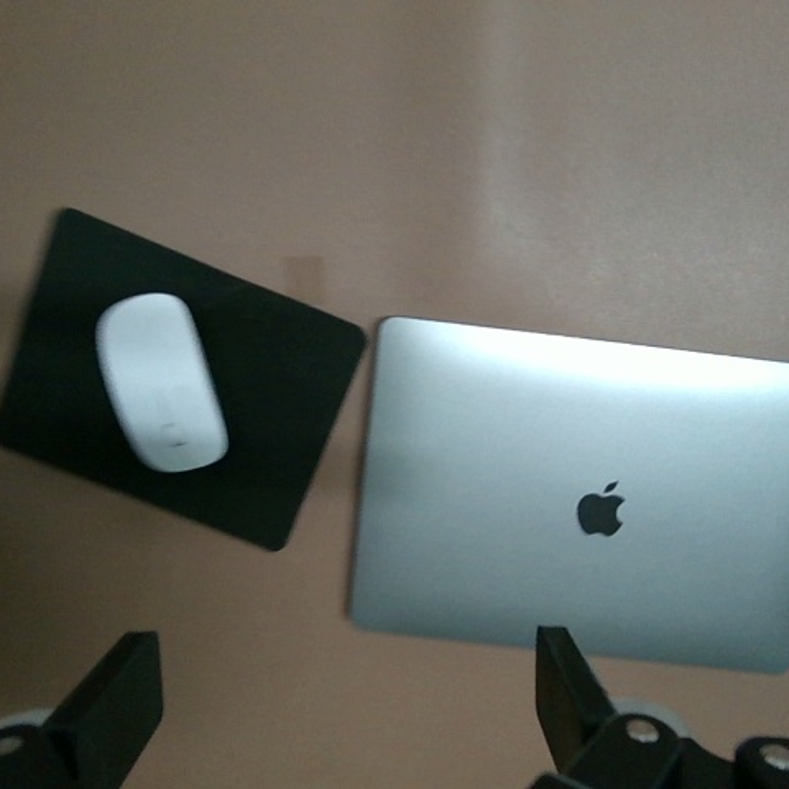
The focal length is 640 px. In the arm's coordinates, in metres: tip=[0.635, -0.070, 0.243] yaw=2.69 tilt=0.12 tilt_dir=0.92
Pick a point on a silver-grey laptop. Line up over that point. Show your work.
Silver-grey laptop: at (633, 497)
Where the gripper would land: (383, 421)
Gap right in the picture ~ 0.160 m
Gap up in the picture ~ -0.052 m
Picture right, in the arm's axes = (cos(yaw), sin(yaw)) = (cos(2.69), sin(2.69)) = (-0.900, 0.436)
Picture up, in the arm's axes = (-sin(yaw), cos(yaw)) = (-0.436, -0.900)
Move = gap right * picture right + gap up * picture up = 0.160 * (-0.900, 0.436) + (-0.052) * (-0.436, -0.900) = (-0.121, 0.117) m
Goal = tip + move = (0.635, -0.070) + (-0.121, 0.117) = (0.514, 0.047) m
Distance to move = sqrt((-0.121)**2 + 0.117**2) = 0.168 m
Already lined up (within 0.02 m)? 0.168 >= 0.02, so no
